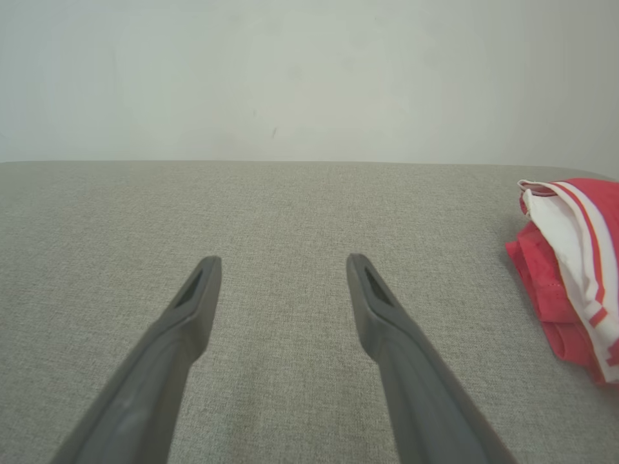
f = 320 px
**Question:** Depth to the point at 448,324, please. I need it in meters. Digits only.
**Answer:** 0.191

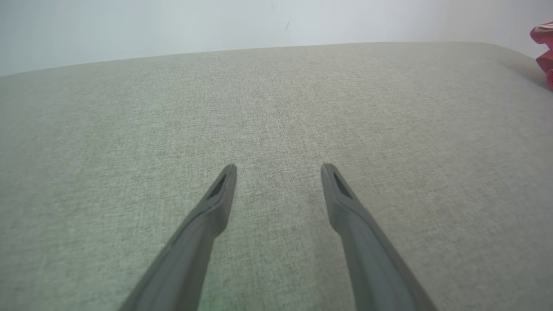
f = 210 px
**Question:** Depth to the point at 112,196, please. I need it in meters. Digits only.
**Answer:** 0.123

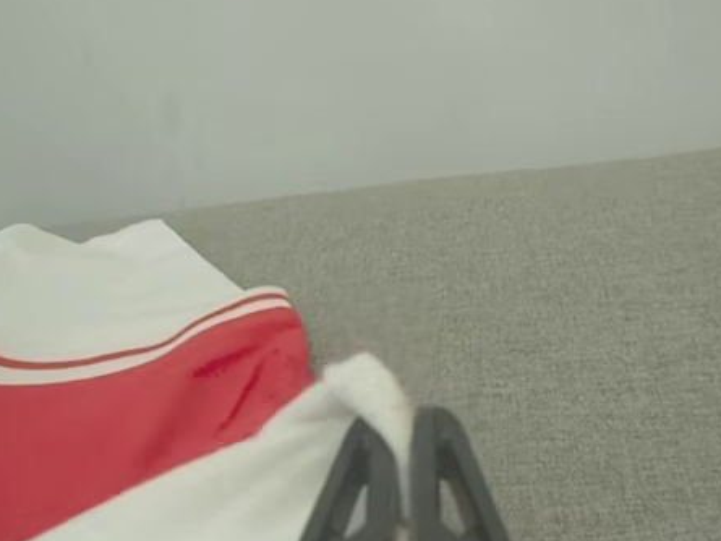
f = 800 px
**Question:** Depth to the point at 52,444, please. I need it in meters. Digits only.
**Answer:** 0.207

